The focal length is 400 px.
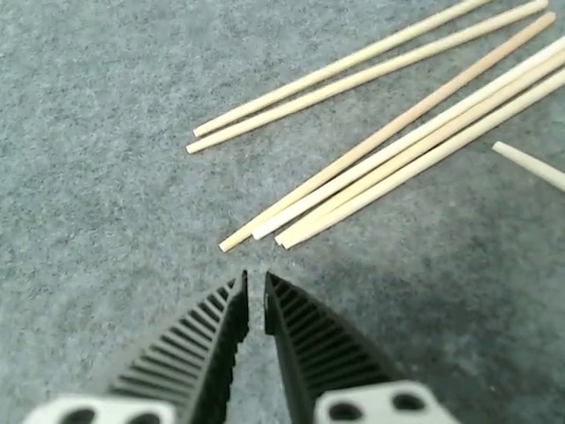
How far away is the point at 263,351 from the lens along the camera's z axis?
159mm

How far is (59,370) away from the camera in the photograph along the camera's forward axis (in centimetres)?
17.5

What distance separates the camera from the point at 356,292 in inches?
6.31

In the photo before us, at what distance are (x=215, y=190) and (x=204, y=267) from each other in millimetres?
38

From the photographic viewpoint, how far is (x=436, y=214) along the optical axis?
16.6 centimetres

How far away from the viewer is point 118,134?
22.1 centimetres

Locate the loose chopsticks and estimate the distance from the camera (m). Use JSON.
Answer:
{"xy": [397, 146], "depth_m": 0.178}

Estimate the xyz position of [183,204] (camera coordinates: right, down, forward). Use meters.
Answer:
(-0.048, -0.004, 0.194)

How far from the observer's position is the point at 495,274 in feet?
0.498

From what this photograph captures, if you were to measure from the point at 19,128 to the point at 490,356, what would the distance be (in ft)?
0.890

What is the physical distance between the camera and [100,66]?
0.246m

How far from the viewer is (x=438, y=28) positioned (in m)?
0.202

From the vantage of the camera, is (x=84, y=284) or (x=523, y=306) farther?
(x=84, y=284)

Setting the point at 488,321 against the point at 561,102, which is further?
the point at 561,102

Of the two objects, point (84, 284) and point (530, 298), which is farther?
point (84, 284)

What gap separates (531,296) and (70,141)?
0.778 feet

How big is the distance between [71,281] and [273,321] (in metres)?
0.124

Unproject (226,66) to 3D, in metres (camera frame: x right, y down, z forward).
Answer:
(-0.031, -0.082, 0.223)
